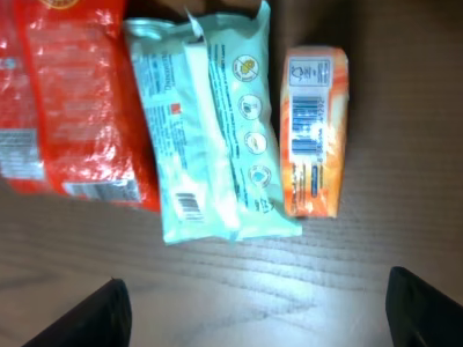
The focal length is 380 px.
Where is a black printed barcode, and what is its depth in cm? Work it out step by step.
Location: (307, 105)
Edges: (307, 96), (307, 155)
Apparent span = 155 − 96 = 59 px
Physical span ≈ 2.5 cm
Depth = focal length × physical span ÷ apparent span = 380 × 2.5 ÷ 59 = 16.1 cm
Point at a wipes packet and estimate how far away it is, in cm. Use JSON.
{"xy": [199, 59], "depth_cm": 18.7}
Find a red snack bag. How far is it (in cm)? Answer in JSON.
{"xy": [39, 7], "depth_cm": 18.7}
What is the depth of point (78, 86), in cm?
19.8
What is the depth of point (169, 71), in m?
0.192
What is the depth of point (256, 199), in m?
0.205
